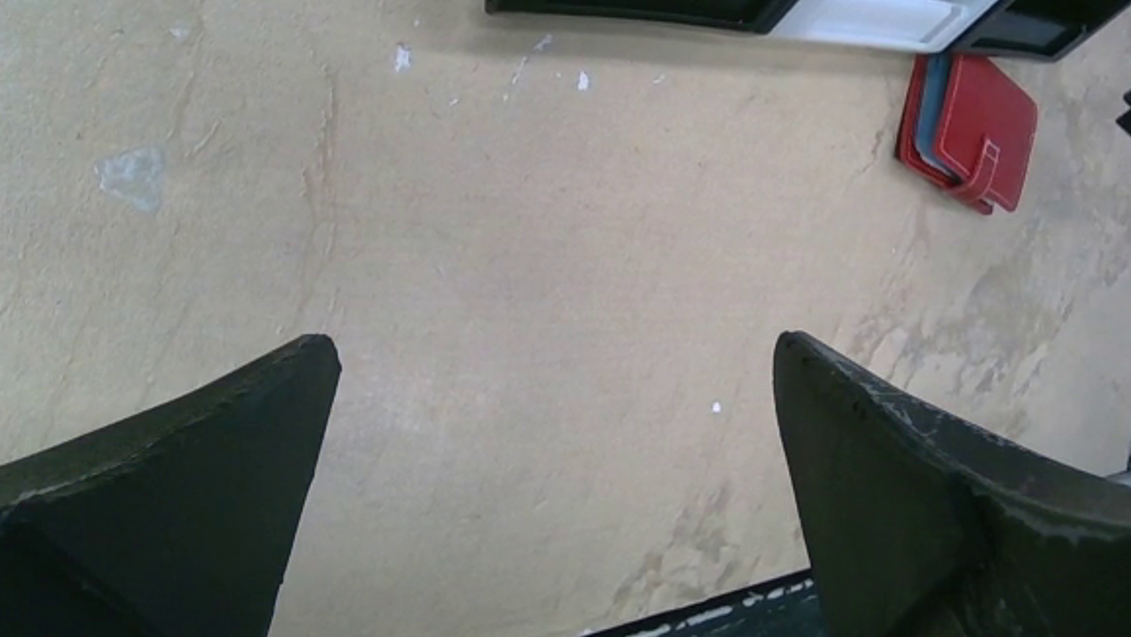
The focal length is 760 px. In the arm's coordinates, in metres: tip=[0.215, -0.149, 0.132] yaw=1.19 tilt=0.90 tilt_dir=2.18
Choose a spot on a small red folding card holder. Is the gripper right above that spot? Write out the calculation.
Small red folding card holder: pixel (985, 131)
Spot straight below the gripper: (352, 263)
Offset right in the image ~ 0.338 m
Offset up in the image ~ 0.045 m
Image right, in the arm's axes = (cos(yaw), sin(yaw)) = (cos(1.19), sin(1.19)) = (0.372, 0.928)
Image up, in the arm's axes = (-sin(yaw), cos(yaw)) = (-0.928, 0.372)
Move = offset right * image right + offset up * image up = 0.338 * (0.372, 0.928) + 0.045 * (-0.928, 0.372) = (0.084, 0.330) m
Goal = tip + move = (0.215, -0.149) + (0.084, 0.330) = (0.299, 0.181) m
Length of the move = sqrt(0.084**2 + 0.330**2) = 0.341 m
Lined up (within 0.02 m)? 0.341 >= 0.02, so no
